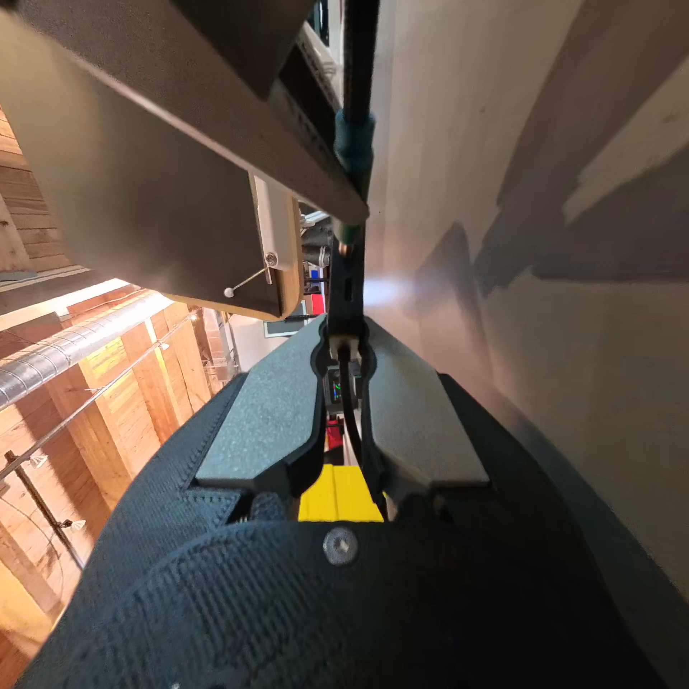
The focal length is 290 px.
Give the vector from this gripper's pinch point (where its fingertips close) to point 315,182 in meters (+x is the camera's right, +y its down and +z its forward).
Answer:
(-0.006, -0.020, -0.090)

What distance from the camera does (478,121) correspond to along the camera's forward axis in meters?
0.10

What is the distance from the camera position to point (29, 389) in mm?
1857

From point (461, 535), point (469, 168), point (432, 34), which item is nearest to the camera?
point (461, 535)

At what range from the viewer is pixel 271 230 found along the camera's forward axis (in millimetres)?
240

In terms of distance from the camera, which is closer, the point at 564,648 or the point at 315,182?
the point at 564,648

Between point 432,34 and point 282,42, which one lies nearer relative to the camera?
point 282,42

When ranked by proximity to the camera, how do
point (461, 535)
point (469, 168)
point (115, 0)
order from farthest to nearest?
point (469, 168) > point (461, 535) > point (115, 0)

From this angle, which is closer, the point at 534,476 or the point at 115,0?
the point at 115,0

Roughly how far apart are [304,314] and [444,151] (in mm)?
1945

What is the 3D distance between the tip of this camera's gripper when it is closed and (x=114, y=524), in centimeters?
11.7

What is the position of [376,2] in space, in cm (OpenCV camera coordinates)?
(0.6, -6.3, 5.3)

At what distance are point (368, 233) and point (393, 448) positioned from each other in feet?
0.83

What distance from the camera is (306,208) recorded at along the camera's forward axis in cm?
36.1

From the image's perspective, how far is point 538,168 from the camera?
0.240ft

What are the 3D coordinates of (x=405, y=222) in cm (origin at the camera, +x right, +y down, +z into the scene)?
(3.7, -7.4, 17.5)

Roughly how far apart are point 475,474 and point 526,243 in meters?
0.06

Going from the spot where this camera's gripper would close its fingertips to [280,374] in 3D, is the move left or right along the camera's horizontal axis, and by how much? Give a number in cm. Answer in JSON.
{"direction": "left", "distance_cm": 2.0}

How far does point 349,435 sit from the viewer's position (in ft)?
0.41

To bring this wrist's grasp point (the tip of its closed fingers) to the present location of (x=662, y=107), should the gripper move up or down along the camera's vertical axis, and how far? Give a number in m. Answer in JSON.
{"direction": "up", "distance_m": 0.024}

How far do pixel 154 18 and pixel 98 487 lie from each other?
15.328ft

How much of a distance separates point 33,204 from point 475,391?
4.34m

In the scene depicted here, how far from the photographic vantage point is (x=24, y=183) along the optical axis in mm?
2755

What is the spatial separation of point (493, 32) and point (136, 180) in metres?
0.35

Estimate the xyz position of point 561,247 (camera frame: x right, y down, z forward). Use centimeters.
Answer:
(5.1, -2.3, 6.8)

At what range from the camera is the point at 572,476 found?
7.0 cm

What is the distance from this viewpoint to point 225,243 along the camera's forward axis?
0.946 feet
